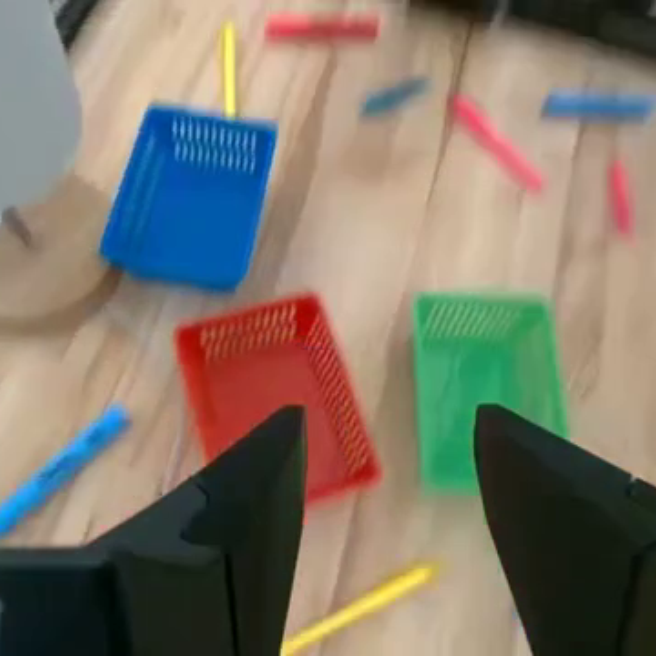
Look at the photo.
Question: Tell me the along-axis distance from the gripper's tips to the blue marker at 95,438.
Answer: 11.4 inches

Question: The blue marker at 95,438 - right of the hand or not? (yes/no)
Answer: No

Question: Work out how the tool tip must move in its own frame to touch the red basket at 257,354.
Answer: Left by 3.2 inches, down by 5.1 inches, forward by 14.1 inches

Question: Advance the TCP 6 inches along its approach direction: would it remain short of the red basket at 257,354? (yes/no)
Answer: Yes

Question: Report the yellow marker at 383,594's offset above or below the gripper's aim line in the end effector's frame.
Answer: Down by 10.6 inches

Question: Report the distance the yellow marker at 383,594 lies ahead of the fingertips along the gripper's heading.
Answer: 9.5 inches

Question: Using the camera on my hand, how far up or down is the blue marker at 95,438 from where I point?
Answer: Down by 6.6 inches

